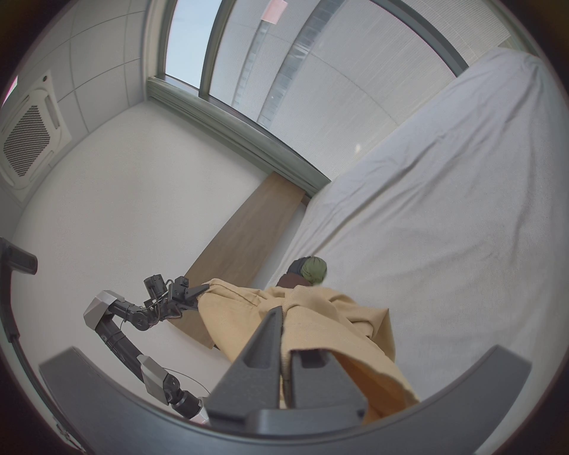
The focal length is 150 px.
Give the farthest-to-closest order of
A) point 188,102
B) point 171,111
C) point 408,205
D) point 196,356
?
point 171,111 > point 188,102 > point 196,356 > point 408,205

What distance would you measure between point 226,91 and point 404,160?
161.7 centimetres

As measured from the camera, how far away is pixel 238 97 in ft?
3.770

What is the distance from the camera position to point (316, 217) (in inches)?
40.44

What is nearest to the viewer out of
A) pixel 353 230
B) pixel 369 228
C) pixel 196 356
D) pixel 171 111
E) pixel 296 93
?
pixel 369 228

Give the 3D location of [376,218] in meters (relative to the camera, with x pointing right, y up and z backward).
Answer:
(0.313, 0.033, -0.474)

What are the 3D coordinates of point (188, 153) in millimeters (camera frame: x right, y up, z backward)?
(-918, 710, -1234)

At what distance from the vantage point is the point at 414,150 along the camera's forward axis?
46.0cm

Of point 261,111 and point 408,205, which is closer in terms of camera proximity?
point 408,205

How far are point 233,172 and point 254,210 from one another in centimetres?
46.2

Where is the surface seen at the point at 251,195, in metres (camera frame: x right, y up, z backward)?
(-0.277, 0.278, -1.275)

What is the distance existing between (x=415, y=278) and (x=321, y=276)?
13.03 inches

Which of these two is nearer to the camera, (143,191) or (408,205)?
(408,205)

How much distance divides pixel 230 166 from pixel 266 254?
0.914m

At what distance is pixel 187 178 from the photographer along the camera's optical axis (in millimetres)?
1151

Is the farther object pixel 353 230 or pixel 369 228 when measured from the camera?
pixel 353 230

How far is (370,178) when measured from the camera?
675mm

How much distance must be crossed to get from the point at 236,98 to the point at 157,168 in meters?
0.971

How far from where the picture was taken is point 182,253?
3.108ft

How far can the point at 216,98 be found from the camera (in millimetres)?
1231

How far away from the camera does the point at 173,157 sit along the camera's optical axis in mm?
1163

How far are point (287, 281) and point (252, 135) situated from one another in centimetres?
122.3

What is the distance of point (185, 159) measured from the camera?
1202mm
